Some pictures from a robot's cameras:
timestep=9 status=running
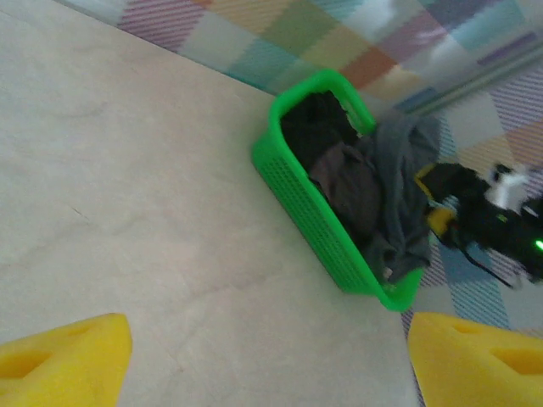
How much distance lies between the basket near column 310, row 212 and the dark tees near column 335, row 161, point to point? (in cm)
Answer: Roughly 8.3 centimeters.
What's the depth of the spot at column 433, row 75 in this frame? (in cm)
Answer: Roughly 65.0 centimeters.
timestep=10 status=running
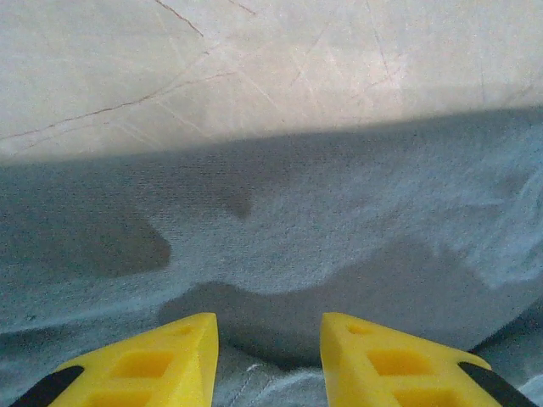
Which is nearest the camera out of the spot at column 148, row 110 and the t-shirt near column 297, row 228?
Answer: The spot at column 148, row 110.
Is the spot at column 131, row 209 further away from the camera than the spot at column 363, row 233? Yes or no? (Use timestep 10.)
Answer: No.
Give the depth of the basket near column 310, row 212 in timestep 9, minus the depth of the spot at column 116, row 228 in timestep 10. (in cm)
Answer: 38.2 centimeters.
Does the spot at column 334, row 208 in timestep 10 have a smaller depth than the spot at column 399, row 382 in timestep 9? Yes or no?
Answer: Yes.
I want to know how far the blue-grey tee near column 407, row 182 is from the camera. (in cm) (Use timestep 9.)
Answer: Roughly 54.1 centimeters.
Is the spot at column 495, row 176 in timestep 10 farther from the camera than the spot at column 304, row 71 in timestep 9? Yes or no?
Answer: No.
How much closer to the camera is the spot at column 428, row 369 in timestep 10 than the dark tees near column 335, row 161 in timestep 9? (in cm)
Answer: 42.4 centimeters.
